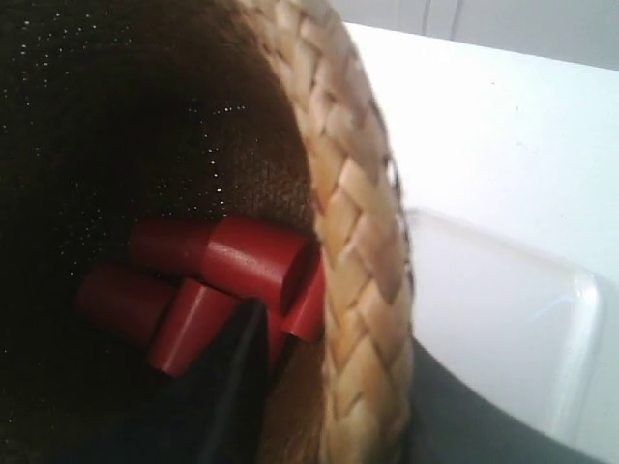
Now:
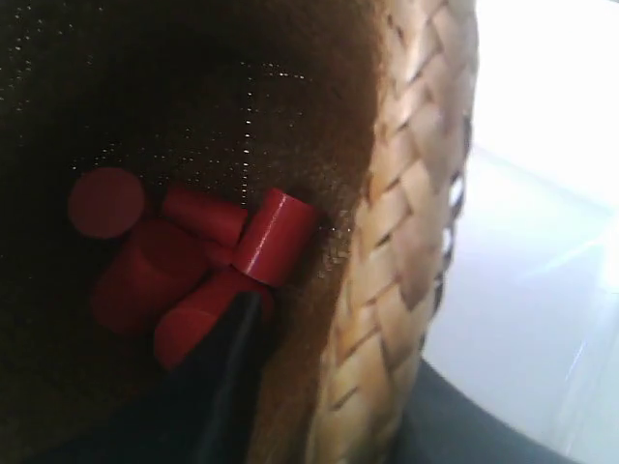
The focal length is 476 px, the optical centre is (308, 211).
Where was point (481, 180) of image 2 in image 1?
[427, 248]
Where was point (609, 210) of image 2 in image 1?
[548, 266]
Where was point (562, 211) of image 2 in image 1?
[504, 271]
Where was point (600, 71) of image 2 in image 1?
[531, 131]
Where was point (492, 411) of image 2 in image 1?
out of view
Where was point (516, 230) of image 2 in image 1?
[463, 294]
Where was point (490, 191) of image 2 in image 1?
[437, 258]
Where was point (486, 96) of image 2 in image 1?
[427, 166]
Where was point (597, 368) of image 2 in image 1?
[545, 424]
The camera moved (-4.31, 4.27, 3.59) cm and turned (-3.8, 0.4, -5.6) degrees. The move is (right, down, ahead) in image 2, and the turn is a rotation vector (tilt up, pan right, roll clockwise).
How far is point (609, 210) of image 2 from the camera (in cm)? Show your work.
In image 1: (548, 266)
Lens distortion: small
Without the rotation = (548, 266) rotated by (3.8, -0.4, 5.6) degrees = (537, 257)
Parallax in x = 537 - 609 = -72 px
Pixels from centre = 537 - 308 = 229 px
Depth = (focal length * move right - pixels from centre * move ahead) / parallax = (476 * (-4.31) - 229 * 3.59) / (-72) = (-2051.56 - 822.11) / (-72) = -2873.67 / (-72) = 39.9 cm
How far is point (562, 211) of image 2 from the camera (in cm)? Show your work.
In image 1: (504, 271)
Lens distortion: small
Without the rotation = (504, 271) rotated by (3.8, -0.4, 5.6) degrees = (494, 258)
Parallax in x = 494 - 562 = -68 px
Pixels from centre = 494 - 308 = 186 px
Depth = (focal length * move right - pixels from centre * move ahead) / parallax = (476 * (-4.31) - 186 * 3.59) / (-68) = (-2051.56 - 667.74) / (-68) = -2719.3 / (-68) = 40.0 cm
